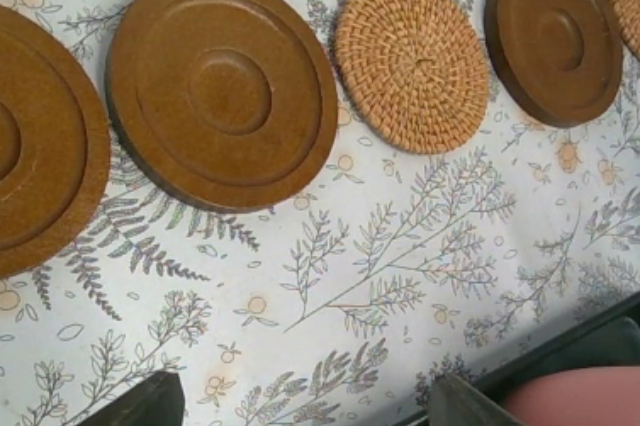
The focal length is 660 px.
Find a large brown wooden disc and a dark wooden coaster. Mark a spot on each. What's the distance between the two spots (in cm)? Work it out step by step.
Large brown wooden disc: pixel (550, 22), depth: about 40.7 cm
Dark wooden coaster: pixel (219, 80), depth: about 30.0 cm
Offset in the image plane: about 20.2 cm
Depth offset = 40.7 - 30.0 = 10.7 cm
Straight-line distance = sqrt(offset in the image plane^2 + depth offset^2) = sqrt(20.2^2 + 10.7^2) = 22.9 cm
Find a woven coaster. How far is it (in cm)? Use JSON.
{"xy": [408, 48], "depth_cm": 35.2}
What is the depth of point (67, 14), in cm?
27.5
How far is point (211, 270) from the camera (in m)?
0.30
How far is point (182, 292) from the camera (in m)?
0.29
